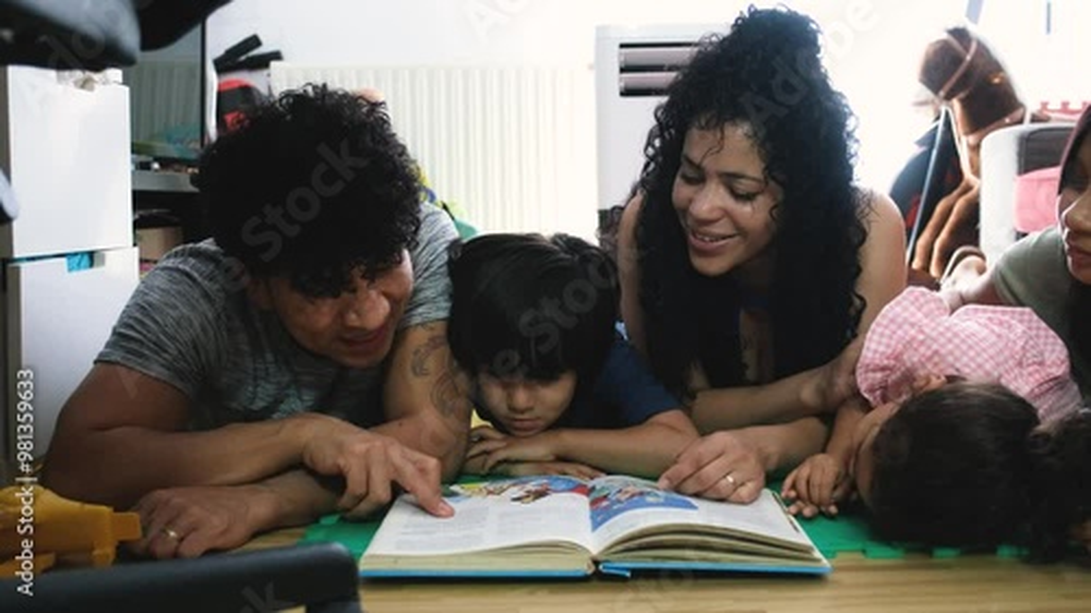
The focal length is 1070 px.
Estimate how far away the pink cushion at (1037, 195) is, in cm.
195.7
